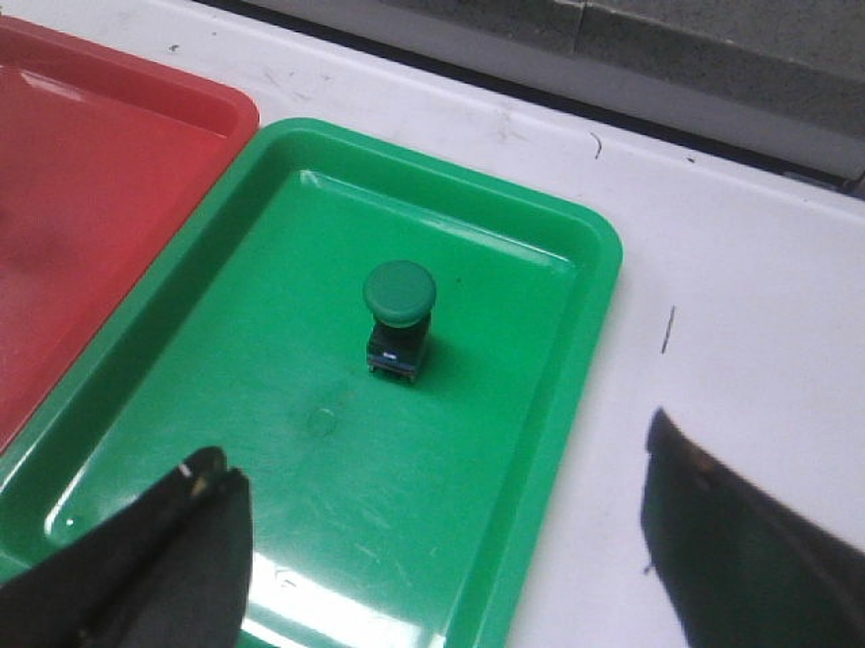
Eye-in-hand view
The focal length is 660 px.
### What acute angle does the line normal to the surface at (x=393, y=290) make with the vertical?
Around 1°

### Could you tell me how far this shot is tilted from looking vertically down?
Around 31°

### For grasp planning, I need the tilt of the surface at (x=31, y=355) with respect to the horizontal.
Around 1°

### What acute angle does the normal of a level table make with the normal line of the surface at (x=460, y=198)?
Around 75°

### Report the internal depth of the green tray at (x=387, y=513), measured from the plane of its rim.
Around 3.1 centimetres

